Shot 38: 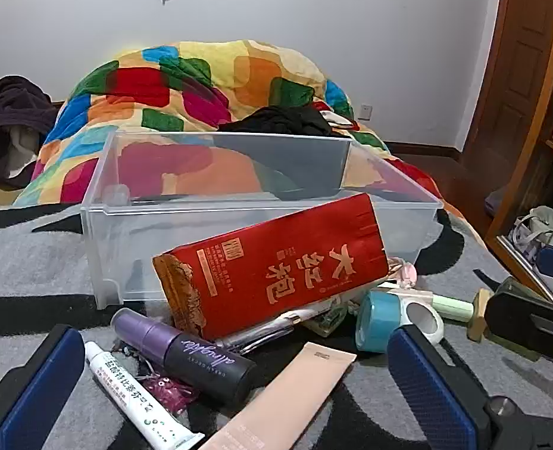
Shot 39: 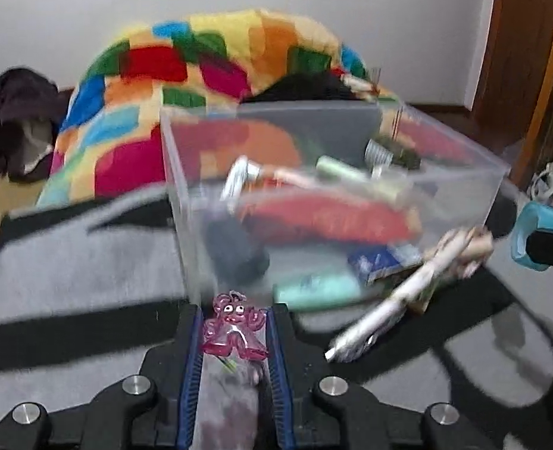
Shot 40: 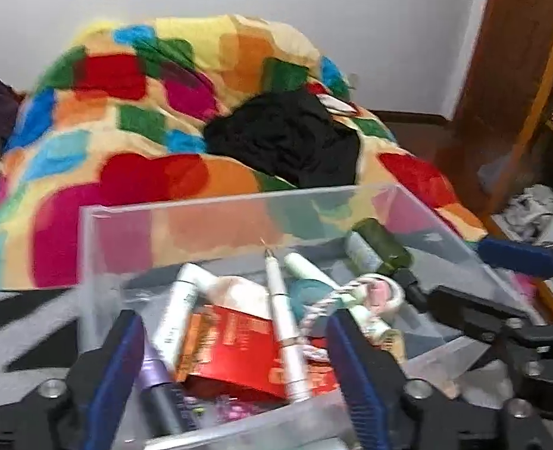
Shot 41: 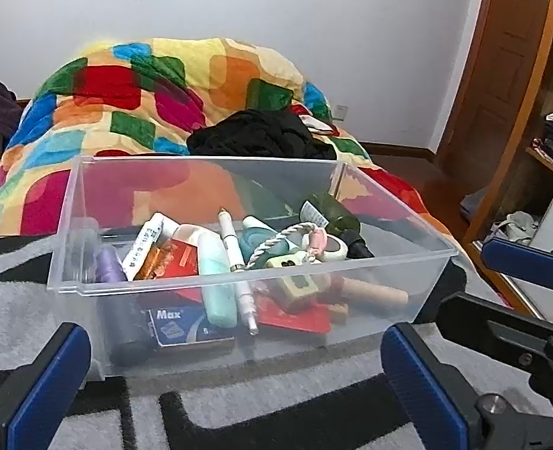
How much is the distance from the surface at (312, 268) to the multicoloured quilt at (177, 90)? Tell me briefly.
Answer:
It comes to 30.0 inches.
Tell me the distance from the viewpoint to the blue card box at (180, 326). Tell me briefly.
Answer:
Close to 6.9 inches.
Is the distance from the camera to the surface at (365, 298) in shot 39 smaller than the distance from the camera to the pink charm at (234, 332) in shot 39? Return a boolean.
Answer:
False
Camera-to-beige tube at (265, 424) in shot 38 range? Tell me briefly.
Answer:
Roughly 6.2 inches.
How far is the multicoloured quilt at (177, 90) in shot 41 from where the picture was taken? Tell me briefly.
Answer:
Depth: 32.2 inches.
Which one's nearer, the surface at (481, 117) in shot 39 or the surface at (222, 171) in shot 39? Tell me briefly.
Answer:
The surface at (222, 171) in shot 39 sits closer.
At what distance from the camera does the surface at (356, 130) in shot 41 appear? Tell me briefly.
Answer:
About 88.5 inches.
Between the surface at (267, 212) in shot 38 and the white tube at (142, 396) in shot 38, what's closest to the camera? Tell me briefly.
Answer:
The white tube at (142, 396) in shot 38, I think.
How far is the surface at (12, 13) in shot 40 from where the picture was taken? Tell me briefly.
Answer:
Approximately 41.9 inches.
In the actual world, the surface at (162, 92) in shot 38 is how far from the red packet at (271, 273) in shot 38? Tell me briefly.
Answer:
They're about 29.4 inches apart.
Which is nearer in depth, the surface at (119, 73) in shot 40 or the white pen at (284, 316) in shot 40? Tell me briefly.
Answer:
That would be the white pen at (284, 316) in shot 40.
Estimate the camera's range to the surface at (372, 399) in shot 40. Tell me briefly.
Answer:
About 3.1 inches.
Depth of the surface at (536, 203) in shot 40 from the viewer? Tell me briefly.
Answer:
About 51.5 inches from the camera.
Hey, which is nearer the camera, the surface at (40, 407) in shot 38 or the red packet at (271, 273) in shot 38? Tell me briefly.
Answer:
The closer one is the surface at (40, 407) in shot 38.
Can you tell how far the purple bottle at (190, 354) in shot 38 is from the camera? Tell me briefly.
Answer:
Looks like 6.8 inches.
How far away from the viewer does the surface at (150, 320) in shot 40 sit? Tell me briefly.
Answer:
9.5 inches from the camera.
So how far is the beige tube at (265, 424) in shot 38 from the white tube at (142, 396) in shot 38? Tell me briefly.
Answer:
Close to 2.4 inches.
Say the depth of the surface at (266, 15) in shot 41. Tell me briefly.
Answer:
62.9 inches.
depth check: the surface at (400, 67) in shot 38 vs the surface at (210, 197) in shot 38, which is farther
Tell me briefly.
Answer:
The surface at (400, 67) in shot 38 is the farther one.
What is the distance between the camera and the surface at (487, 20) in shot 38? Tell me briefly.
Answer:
74.2 inches, roughly.
